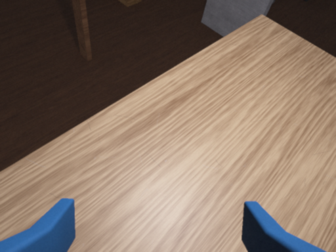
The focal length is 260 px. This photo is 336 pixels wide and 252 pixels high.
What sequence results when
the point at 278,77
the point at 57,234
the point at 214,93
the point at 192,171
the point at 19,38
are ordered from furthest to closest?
the point at 19,38
the point at 278,77
the point at 214,93
the point at 192,171
the point at 57,234

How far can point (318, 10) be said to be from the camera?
238.5 centimetres

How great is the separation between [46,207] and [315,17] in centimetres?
268.1

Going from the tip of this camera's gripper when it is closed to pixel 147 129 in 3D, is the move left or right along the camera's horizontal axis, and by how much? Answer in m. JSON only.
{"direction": "left", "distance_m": 0.025}

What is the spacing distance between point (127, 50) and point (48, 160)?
1.467m

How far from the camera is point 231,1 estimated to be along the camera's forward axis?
172.1cm

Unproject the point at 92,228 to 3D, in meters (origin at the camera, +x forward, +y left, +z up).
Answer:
(0.281, 0.082, -0.110)

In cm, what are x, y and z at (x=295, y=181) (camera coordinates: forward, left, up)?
(35.1, -17.2, -7.6)

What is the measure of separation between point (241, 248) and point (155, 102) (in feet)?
0.749

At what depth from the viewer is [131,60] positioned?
1630 millimetres

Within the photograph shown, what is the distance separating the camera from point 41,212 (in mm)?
283

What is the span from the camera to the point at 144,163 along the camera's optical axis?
335 mm

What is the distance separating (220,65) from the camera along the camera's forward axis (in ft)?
1.547

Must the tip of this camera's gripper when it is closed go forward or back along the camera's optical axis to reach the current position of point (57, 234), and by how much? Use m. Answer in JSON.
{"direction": "back", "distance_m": 0.022}

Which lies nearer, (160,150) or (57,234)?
(57,234)

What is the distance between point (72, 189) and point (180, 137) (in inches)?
6.12

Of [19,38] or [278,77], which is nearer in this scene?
[278,77]

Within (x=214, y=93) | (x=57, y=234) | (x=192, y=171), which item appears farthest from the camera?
(x=214, y=93)

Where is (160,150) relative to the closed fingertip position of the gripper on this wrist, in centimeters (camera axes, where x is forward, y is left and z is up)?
(22.7, 0.6, 1.1)

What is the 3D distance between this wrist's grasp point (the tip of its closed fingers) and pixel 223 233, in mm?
204

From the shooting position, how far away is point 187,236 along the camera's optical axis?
29.0cm

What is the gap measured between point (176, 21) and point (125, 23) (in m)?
0.384

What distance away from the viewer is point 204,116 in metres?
0.395

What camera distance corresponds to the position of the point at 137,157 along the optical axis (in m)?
0.338

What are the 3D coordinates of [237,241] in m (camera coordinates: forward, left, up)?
(0.295, -0.079, -0.131)

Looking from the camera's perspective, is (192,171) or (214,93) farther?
(214,93)

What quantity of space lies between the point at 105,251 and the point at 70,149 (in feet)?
0.433
